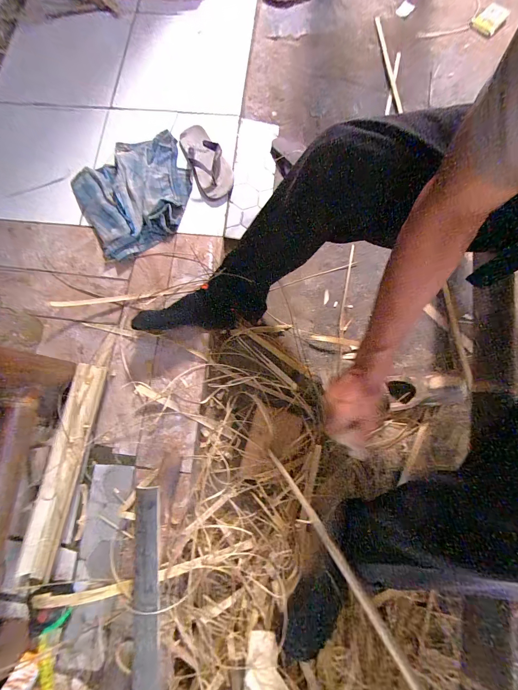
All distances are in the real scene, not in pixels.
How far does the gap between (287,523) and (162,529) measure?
263mm

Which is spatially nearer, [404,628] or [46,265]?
[404,628]

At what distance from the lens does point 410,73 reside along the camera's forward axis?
2.980ft

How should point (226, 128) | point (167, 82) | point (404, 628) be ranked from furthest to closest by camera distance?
point (167, 82), point (226, 128), point (404, 628)

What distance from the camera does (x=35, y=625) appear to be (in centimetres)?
56.8

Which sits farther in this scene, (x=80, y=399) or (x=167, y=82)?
(x=167, y=82)

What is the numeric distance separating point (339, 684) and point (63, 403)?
2.425ft

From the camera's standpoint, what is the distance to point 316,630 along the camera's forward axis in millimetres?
544

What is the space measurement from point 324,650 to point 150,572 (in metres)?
0.348

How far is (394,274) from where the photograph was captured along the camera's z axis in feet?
1.318

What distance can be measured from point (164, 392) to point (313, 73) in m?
1.098

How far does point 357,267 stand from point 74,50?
1139 millimetres

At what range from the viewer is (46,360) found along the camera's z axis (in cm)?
64.9

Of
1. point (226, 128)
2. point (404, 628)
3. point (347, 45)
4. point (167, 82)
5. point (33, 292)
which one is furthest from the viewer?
point (167, 82)

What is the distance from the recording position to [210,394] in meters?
0.710

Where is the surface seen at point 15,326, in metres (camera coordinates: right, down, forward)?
(-0.588, -0.045, 0.698)

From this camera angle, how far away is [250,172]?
81.7 centimetres

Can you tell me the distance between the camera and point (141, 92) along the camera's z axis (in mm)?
1101

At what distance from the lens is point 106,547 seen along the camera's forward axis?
62.7cm

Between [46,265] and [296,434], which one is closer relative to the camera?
[296,434]

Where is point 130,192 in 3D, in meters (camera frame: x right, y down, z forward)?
(-0.341, -0.404, 0.765)

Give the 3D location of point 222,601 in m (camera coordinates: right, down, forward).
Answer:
(-0.078, 0.543, 0.611)

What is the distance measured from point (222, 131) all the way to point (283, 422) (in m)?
0.880
